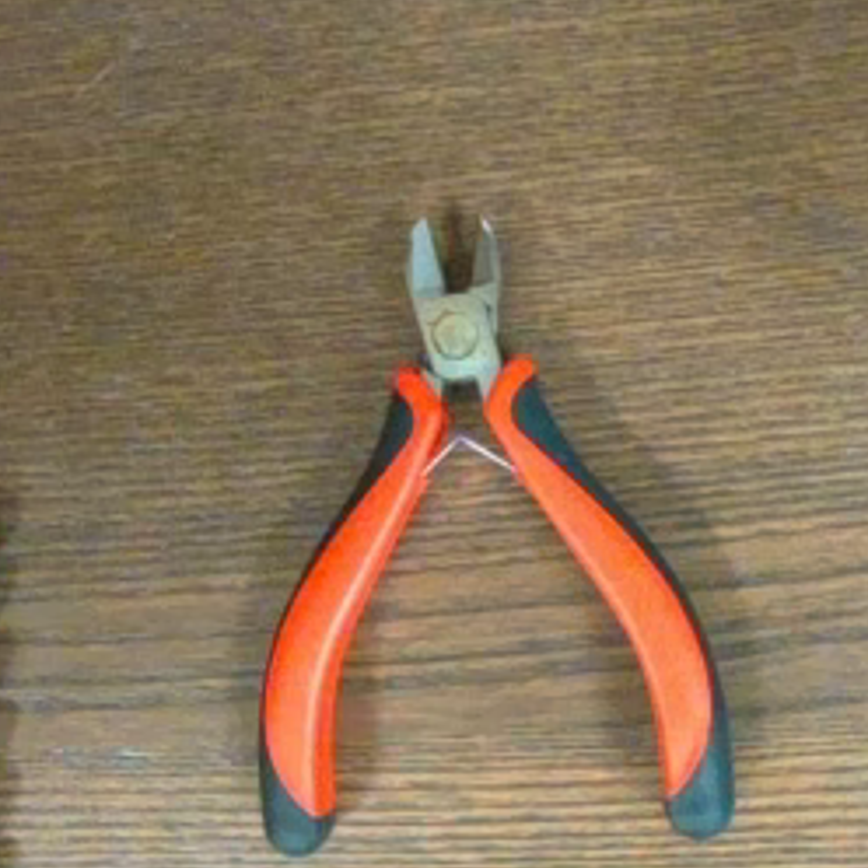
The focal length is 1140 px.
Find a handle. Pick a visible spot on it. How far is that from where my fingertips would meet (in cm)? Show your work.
Where the fingertips would meet: pixel (503, 773), depth ≈ 9.5 cm
Handle: pixel (617, 554), depth ≈ 18.2 cm
Ahead = object depth - fingertip depth = 18.2 - 9.5 = 8.7 cm
Right of the fingertips ≈ 1.7 cm
Down from the fingertips ≈ -0.4 cm
Distance = sqrt(ahead^2 + right^2 + down^2) = sqrt(8.7^2 + 1.7^2 + (-0.4)^2) = 8.9 cm
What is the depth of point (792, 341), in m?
0.20
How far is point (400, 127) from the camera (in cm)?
21.0
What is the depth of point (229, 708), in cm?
20.0
